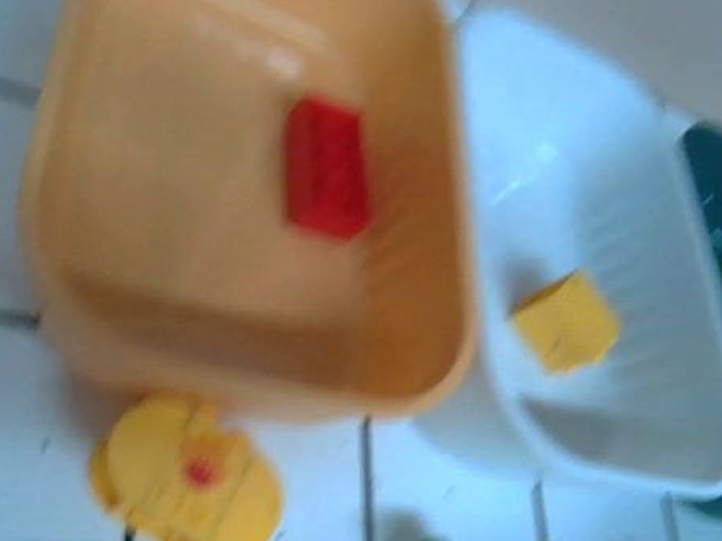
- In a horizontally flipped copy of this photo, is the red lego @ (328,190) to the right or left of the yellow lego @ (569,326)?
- Right
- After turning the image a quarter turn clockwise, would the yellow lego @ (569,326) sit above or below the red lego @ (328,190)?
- Below
